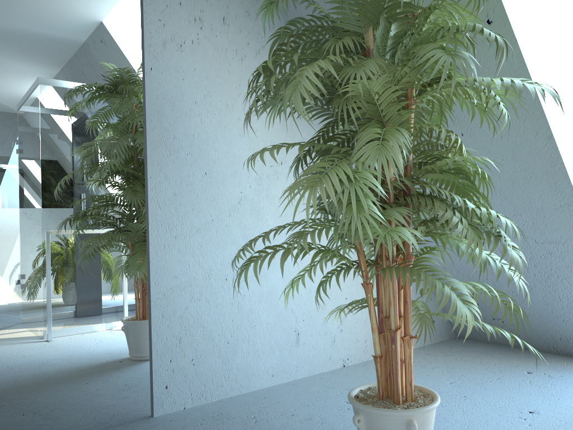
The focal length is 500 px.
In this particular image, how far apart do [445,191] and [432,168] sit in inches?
8.5

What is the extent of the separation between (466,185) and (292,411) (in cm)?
125

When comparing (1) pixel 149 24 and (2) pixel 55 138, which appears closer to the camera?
(2) pixel 55 138

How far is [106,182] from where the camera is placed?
2103mm

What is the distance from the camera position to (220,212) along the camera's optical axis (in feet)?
7.91

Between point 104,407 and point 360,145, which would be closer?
point 360,145

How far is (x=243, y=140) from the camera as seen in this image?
2.51m

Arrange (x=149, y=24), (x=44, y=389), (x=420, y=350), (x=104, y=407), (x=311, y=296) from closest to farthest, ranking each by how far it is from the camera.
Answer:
(x=44, y=389) < (x=104, y=407) < (x=149, y=24) < (x=311, y=296) < (x=420, y=350)

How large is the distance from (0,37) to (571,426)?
8.67 ft

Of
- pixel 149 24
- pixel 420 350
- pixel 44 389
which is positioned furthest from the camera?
pixel 420 350

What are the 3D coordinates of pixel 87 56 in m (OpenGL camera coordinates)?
(-0.83, 0.66, -2.08)

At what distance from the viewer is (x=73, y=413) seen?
198 cm

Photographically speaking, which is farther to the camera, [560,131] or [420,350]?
[420,350]

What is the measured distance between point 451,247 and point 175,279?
1.28 meters

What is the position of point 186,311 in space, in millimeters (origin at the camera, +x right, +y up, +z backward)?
(-461, -443, -2277)

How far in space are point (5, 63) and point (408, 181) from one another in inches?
61.9

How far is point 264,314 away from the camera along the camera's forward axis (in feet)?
8.32

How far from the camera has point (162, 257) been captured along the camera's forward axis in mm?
2223

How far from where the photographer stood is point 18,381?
6.14 feet

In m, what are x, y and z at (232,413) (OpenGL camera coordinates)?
(-0.24, -0.87, -2.18)

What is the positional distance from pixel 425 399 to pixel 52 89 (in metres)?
1.80

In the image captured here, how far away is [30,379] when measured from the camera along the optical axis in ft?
6.22

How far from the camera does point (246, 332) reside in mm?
2467
